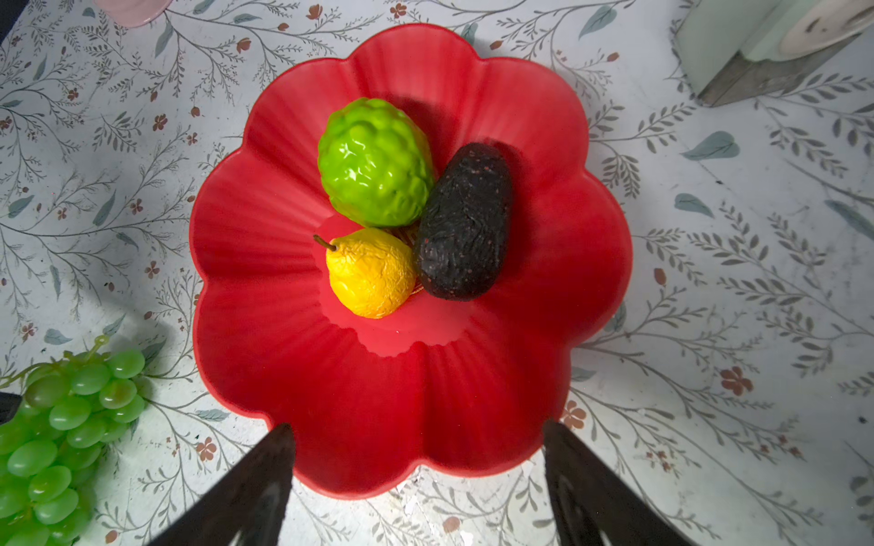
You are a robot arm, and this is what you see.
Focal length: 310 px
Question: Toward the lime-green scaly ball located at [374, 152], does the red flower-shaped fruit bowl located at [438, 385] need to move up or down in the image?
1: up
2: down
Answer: 1

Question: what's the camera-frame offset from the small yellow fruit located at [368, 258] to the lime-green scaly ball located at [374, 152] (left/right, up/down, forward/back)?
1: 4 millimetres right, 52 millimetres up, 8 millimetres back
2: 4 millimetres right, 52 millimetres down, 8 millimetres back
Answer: 1

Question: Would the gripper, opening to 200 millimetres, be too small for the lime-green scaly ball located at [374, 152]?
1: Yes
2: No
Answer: 2

